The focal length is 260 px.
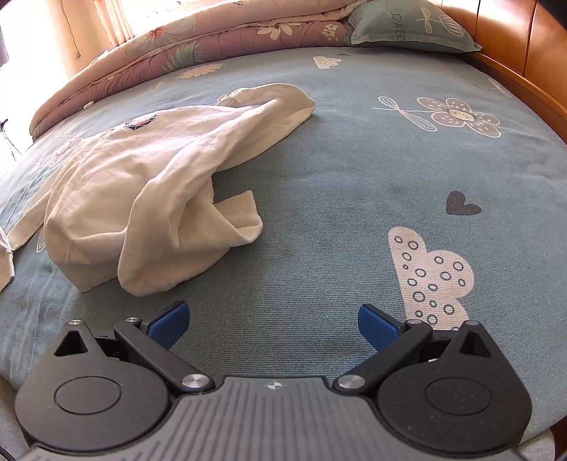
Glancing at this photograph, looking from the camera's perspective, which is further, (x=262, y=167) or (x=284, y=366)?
(x=262, y=167)

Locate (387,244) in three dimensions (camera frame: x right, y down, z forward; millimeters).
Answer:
(93, 1, 205)

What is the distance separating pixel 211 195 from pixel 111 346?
156 millimetres

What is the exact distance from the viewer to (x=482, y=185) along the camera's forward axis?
8.76 inches

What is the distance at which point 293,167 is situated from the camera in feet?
0.93

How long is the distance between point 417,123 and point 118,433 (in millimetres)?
421

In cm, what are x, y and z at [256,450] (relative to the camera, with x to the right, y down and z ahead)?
(-0.3, 3.7, 3.7)

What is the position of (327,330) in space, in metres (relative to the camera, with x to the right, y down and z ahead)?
(0.036, 0.059, 0.172)

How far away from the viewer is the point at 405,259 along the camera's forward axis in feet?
0.64

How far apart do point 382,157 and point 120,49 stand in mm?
1098

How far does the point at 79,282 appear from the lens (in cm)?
20.7

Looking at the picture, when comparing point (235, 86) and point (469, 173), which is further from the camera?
point (235, 86)

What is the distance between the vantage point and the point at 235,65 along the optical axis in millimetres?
647

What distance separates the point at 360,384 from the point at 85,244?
0.658 ft

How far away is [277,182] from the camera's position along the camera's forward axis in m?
0.27

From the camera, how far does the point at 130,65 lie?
76.6 cm

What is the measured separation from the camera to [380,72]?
46.2 cm

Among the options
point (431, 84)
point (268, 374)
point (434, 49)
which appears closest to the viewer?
point (268, 374)

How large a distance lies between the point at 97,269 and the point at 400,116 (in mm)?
432

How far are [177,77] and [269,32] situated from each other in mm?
346

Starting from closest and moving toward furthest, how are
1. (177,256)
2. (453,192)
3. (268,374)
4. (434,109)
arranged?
(268,374), (177,256), (453,192), (434,109)

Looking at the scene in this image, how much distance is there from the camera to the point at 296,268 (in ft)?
0.67

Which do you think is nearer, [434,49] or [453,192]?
[453,192]
